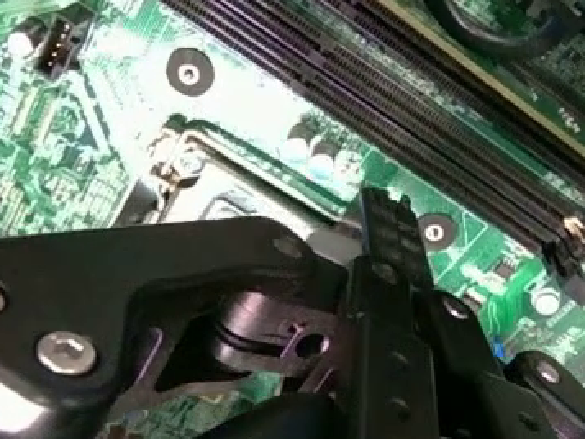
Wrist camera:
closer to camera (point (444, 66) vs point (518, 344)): point (444, 66)
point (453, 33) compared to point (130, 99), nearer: point (453, 33)
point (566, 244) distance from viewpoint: 159 mm
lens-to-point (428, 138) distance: 157 mm
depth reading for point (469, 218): 171 mm
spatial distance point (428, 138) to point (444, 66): 17 mm
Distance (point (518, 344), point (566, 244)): 42 mm
